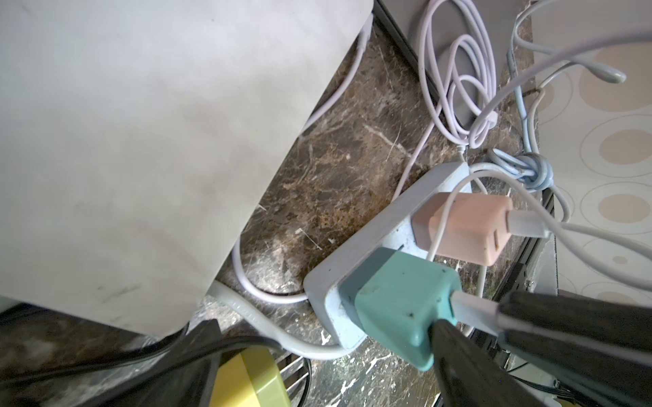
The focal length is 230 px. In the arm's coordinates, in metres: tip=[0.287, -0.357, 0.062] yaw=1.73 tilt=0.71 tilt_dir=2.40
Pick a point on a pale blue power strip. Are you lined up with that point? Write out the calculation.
Pale blue power strip: pixel (352, 260)
Spot straight below the gripper: (275, 289)
Error right in the picture ≈ 0.037 m
Error up in the picture ≈ 0.016 m
Picture right, in the arm's axes = (cos(yaw), sin(yaw)) = (cos(1.73), sin(1.73)) = (-0.159, 0.987)
Picture up, in the arm's axes = (-sin(yaw), cos(yaw)) = (-0.987, -0.159)
Move = error right × picture right + error up × picture up = 0.037 × (-0.159, 0.987) + 0.016 × (-0.987, -0.159) = (-0.022, 0.034) m
Goal = tip + move = (0.287, -0.357) + (-0.022, 0.034) = (0.265, -0.323) m
Distance to move = √((-0.022)² + 0.034²) = 0.040 m
Lined up (within 0.02 m)? 0.040 ≥ 0.02, so no
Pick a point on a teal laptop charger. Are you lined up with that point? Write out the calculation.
Teal laptop charger: pixel (401, 306)
Spot straight below the gripper: (275, 289)
Error right in the picture ≈ 0.031 m
Error up in the picture ≈ 0.008 m, after correcting for the viewing angle (in raw pixels, the point is below the landing spot)
Picture right, in the arm's axes = (cos(yaw), sin(yaw)) = (cos(1.73), sin(1.73)) = (-0.159, 0.987)
Picture up, in the arm's axes = (-sin(yaw), cos(yaw)) = (-0.987, -0.159)
Move = error right × picture right + error up × picture up = 0.031 × (-0.159, 0.987) + 0.008 × (-0.987, -0.159) = (-0.013, 0.029) m
Goal = tip + move = (0.287, -0.357) + (-0.013, 0.029) = (0.274, -0.328) m
Distance to move = √((-0.013)² + 0.029²) = 0.032 m
Lined up (within 0.02 m)? 0.032 ≥ 0.02, so no
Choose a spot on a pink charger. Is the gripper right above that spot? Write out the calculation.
Pink charger: pixel (462, 229)
Spot straight below the gripper: (275, 289)
Error right in the picture ≈ 0.091 m
Error up in the picture ≈ 0.033 m
Picture right, in the arm's axes = (cos(yaw), sin(yaw)) = (cos(1.73), sin(1.73)) = (-0.159, 0.987)
Picture up, in the arm's axes = (-sin(yaw), cos(yaw)) = (-0.987, -0.159)
Move = error right × picture right + error up × picture up = 0.091 × (-0.159, 0.987) + 0.033 × (-0.987, -0.159) = (-0.047, 0.085) m
Goal = tip + move = (0.287, -0.357) + (-0.047, 0.085) = (0.240, -0.272) m
Distance to move = √((-0.047)² + 0.085²) = 0.097 m
Lined up (within 0.02 m)? 0.097 ≥ 0.02, so no
